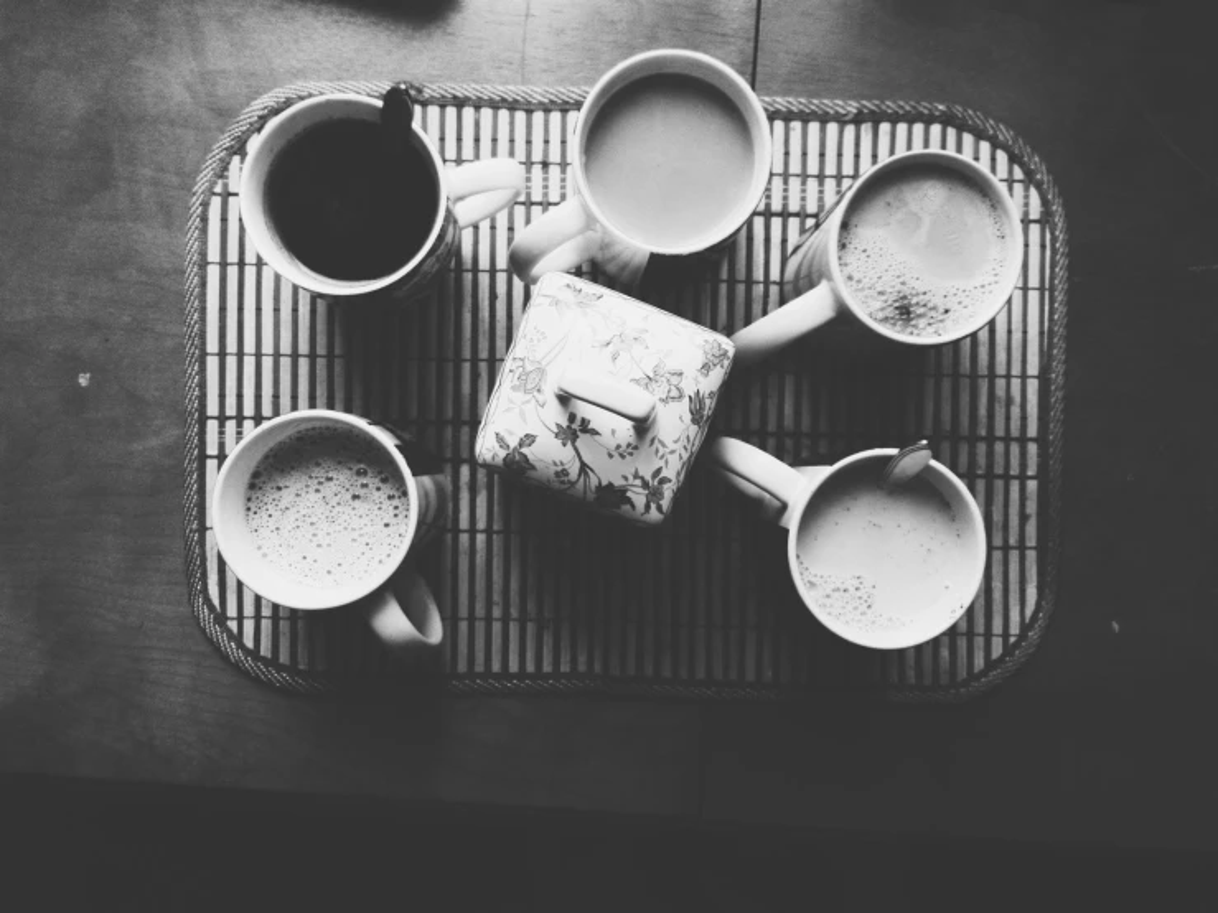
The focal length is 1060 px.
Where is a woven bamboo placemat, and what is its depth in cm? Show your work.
Pixel: (712, 544)
Edge pixels: (192, 419), (1062, 439)
Size in the image = sqrt((1062 - 192)^2 + (439 - 419)^2) = 870 px
Physical size: about 42.3 cm
Distance from the camera = focal length * physical size / size in the image = 1060 * 42.3 / 870 = 51.5 cm
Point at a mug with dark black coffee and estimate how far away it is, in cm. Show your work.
Pixel: (360, 200)
Edge pixels: (241, 187), (511, 203)
Size in the image = sqrt((511 - 241)^2 + (203 - 187)^2) = 270 px
Physical size: about 11.6 cm
Distance from the camera = focal length * physical size / size in the image = 1060 * 11.6 / 270 = 45.5 cm
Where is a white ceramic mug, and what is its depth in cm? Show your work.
Pixel: (831, 285)
Edge pixels: (732, 338), (1012, 206)
Size in the image = sqrt((1012 - 732)^2 + (338 - 206)^2) = 310 px
Physical size: about 13.1 cm
Distance from the camera = focal length * physical size / size in the image = 1060 * 13.1 / 310 = 44.8 cm
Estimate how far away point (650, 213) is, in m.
0.461
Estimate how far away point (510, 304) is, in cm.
51.6
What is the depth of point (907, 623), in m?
0.460
